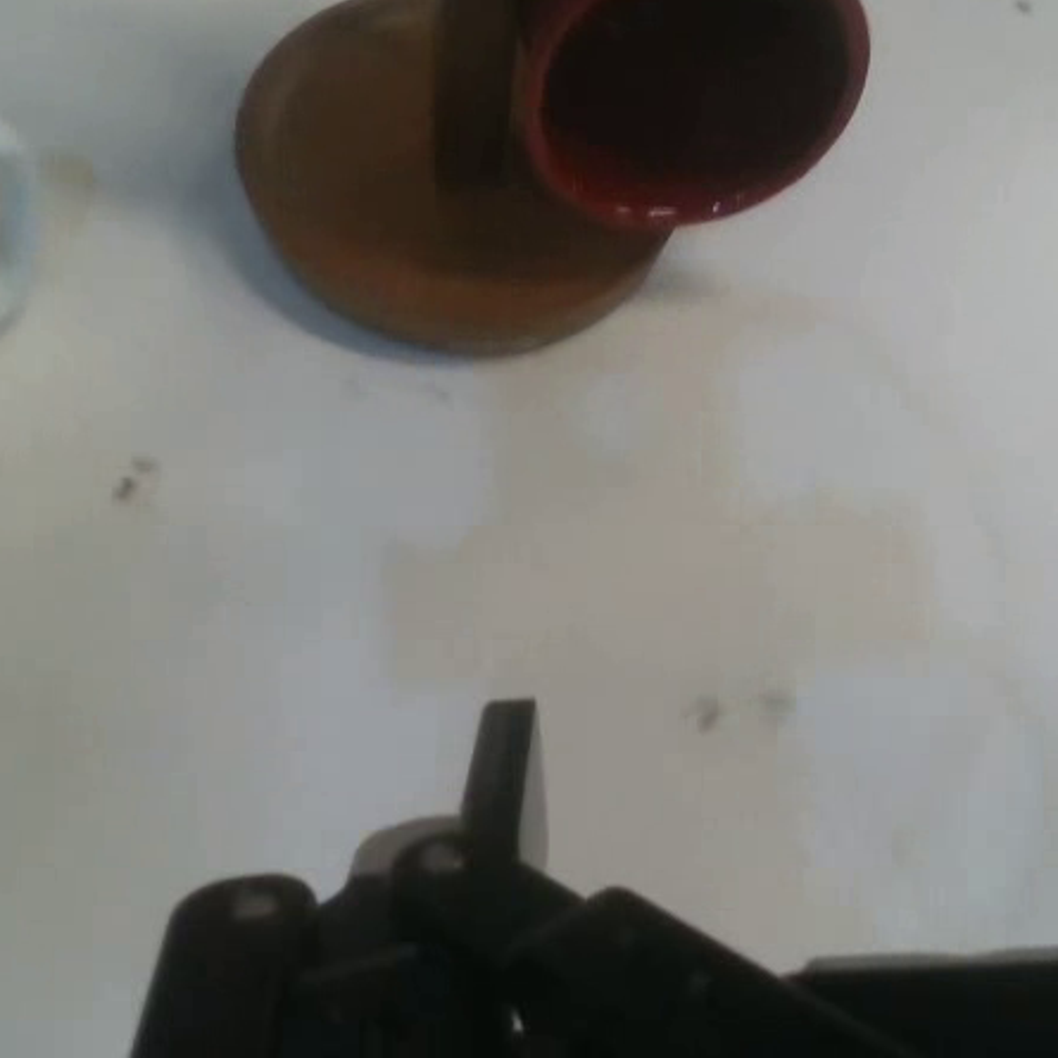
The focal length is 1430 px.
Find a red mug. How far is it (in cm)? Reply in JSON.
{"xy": [695, 46], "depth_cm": 44.3}
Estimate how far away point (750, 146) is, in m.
0.43
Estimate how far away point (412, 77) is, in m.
0.47
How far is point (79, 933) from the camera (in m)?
0.35
